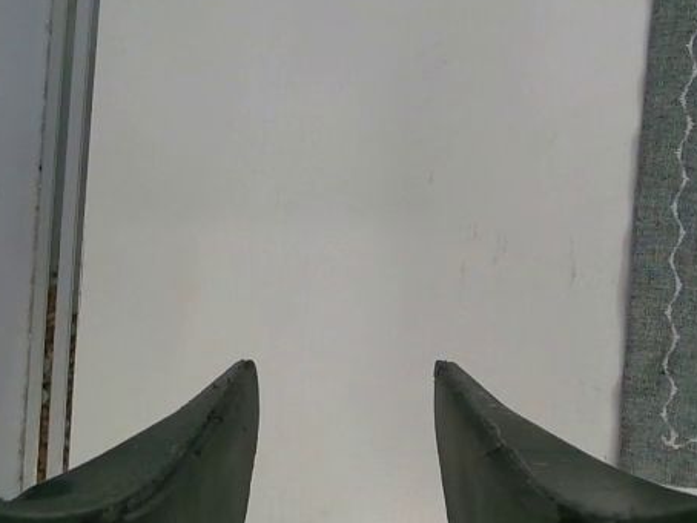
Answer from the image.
Operator: Relative to the camera, is pixel column 42, row 28 farther off than pixel column 379, row 23?
(a) No
(b) Yes
Robot: b
Operator: Between pixel column 335, row 393 and pixel column 284, row 137, how far is it?
(a) 0.128 m
(b) 0.066 m
Robot: a
Operator: Looking at this photo, what's the depth of pixel column 125, row 411?
(a) 0.179 m
(b) 0.532 m
(c) 0.309 m
Robot: c
